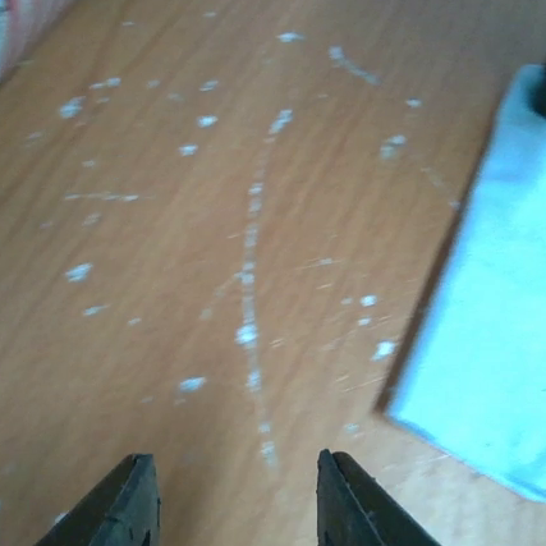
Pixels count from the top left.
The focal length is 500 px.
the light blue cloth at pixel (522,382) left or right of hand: Right.
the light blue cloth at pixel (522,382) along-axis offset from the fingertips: 0.051 metres.
